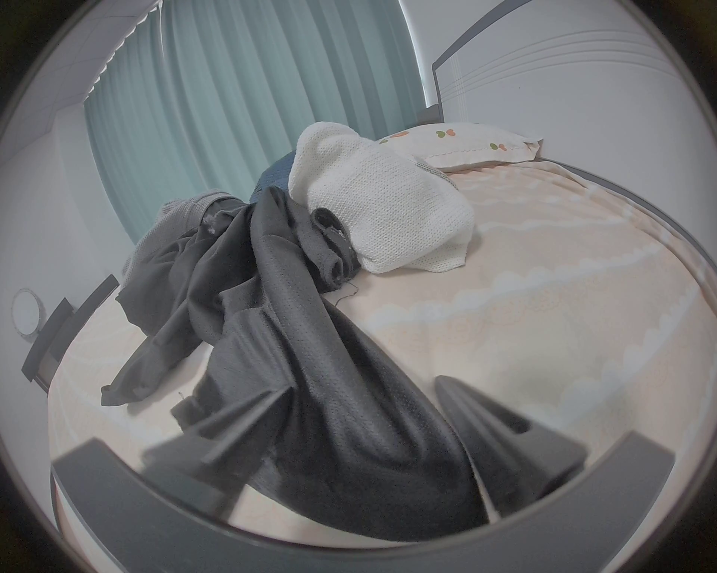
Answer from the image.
Input: Check whether the distance from the camera to the point at (301, 289) exceeds 20 centimetres. Format: JSON
Output: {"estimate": false}
Input: Can you tell me whether the point at (370, 134) or the point at (253, 291) is closer to the camera? Format: JSON
Output: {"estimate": "point at (253, 291)"}
Input: So is the point at (412, 150) further from the camera than 74 centimetres, would you say? Format: JSON
Output: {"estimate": false}
Input: depth from camera for the point at (334, 298)
[cm] Format: JSON
Output: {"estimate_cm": 14.5}
Input: the depth at the point at (462, 153)? [cm] Format: JSON
Output: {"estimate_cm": 34.2}
Input: Find the depth of the point at (382, 332). [cm] Format: JSON
Output: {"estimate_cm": 11.0}
